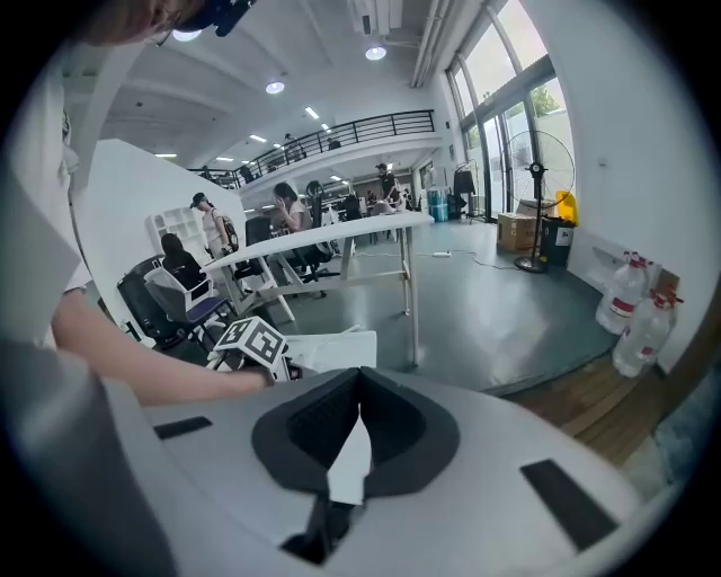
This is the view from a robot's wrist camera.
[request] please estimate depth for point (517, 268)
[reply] I'd estimate 1470 mm.
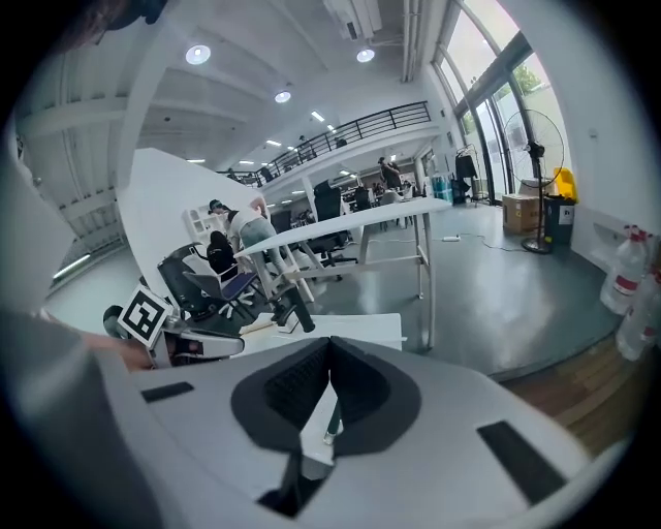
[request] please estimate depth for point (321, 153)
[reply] I'd estimate 5375 mm.
